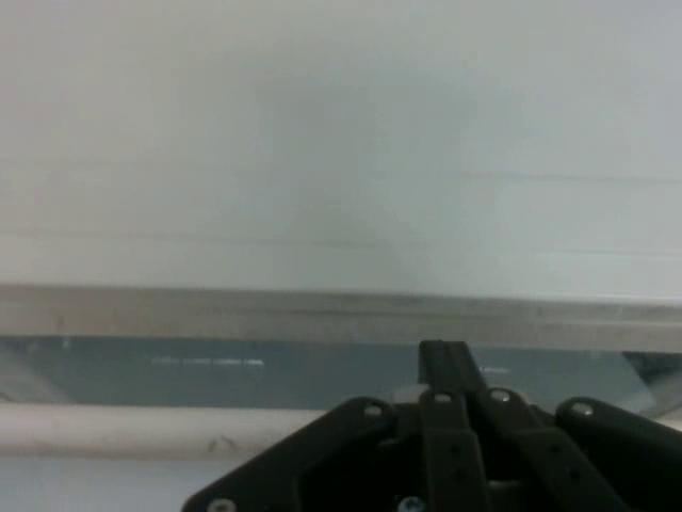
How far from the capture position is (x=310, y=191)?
0.272 metres

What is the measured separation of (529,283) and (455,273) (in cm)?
3.0

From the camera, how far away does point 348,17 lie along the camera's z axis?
12.48 inches

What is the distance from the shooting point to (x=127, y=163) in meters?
0.274

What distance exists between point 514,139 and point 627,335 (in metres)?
0.098

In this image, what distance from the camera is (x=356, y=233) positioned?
265 mm

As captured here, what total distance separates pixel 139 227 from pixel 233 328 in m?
0.056

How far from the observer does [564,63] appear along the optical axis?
0.311 meters

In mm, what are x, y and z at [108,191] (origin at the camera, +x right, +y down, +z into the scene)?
(-96, -26, 267)

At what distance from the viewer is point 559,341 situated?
0.278 metres

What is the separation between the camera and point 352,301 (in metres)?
0.257

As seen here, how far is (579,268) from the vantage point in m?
0.265

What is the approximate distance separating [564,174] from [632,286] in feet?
0.184

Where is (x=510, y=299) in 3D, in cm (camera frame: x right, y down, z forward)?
(6.8, 1.8, 25.9)
